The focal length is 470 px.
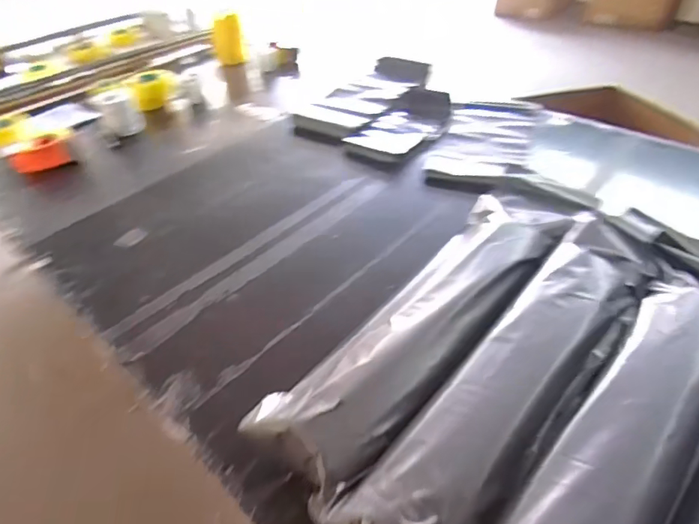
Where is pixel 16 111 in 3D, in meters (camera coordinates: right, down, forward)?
(-1.086, -0.492, 1.460)

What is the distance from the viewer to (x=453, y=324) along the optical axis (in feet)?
2.099

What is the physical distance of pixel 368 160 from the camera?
1172 millimetres

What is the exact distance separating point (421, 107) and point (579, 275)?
834 mm

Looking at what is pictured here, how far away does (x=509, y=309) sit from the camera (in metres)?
0.673

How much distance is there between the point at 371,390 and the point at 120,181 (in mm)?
1123

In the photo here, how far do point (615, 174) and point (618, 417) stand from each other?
0.821 metres

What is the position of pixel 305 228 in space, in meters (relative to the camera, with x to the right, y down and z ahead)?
(-0.091, -0.068, 0.963)

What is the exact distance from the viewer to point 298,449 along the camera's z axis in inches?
20.59

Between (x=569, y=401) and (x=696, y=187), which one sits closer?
(x=569, y=401)

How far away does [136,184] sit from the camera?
4.406 ft

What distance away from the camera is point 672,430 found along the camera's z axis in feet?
1.812

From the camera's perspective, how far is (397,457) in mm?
501

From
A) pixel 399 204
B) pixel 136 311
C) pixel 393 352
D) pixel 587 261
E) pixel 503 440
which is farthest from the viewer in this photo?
pixel 399 204

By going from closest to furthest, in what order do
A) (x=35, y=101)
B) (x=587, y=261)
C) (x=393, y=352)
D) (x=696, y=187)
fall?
(x=393, y=352), (x=587, y=261), (x=696, y=187), (x=35, y=101)

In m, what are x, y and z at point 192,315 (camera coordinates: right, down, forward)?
(-0.270, 0.091, 0.792)

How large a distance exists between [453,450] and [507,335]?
18.5 centimetres

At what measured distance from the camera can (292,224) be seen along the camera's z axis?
3.199 ft

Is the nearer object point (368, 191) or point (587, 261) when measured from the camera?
point (587, 261)

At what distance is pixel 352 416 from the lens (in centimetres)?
53.0

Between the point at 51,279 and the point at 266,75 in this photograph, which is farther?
the point at 266,75

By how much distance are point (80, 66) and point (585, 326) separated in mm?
1887

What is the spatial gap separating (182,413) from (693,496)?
1.984 ft
